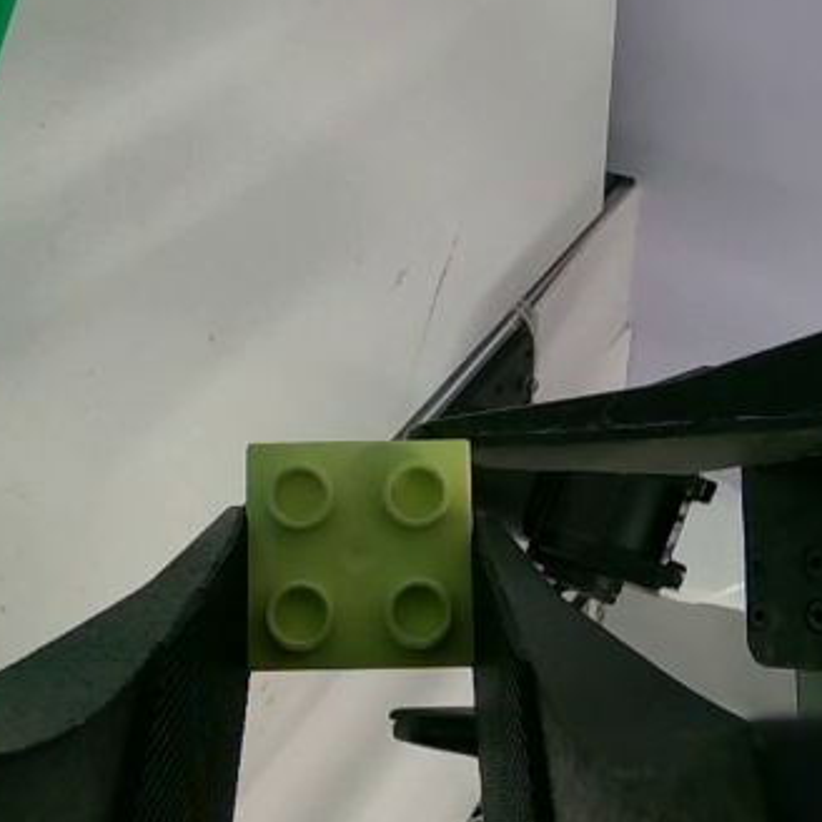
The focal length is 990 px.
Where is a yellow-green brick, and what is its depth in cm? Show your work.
Pixel: (359, 525)
Opposite edges: (357, 445), (361, 668)
Apparent size = sqrt((361 - 357)^2 + (668 - 445)^2) = 223 px
Real size: about 3.0 cm
Distance from the camera = focal length * real size / apparent size = 990 * 3.0 / 223 = 13.3 cm
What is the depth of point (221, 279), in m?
0.370
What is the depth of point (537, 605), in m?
0.104
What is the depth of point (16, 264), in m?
0.286
